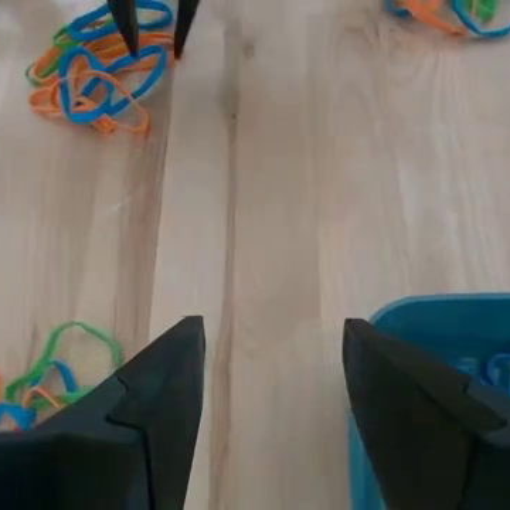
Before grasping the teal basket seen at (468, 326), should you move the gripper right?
Yes.
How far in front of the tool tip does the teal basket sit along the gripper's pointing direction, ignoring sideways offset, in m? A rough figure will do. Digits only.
0.07
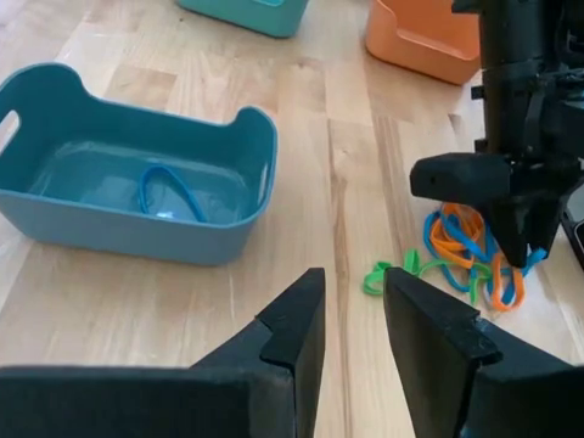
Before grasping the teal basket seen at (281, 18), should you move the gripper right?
No.
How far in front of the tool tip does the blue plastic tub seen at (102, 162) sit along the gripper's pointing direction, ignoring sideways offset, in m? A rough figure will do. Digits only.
0.17
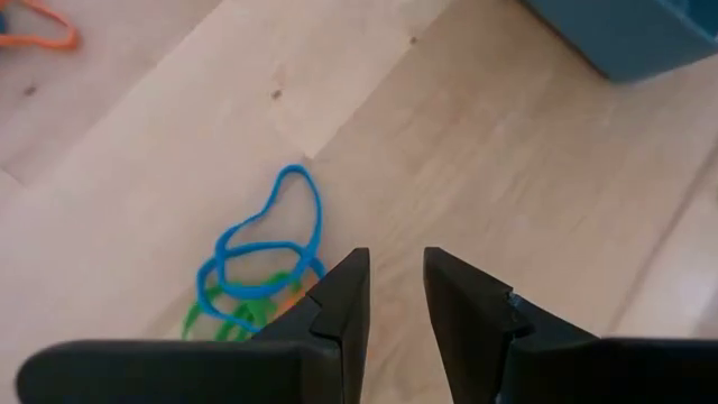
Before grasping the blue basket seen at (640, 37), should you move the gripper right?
Yes.
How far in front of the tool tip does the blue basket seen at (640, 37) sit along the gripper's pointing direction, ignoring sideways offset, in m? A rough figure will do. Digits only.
0.11
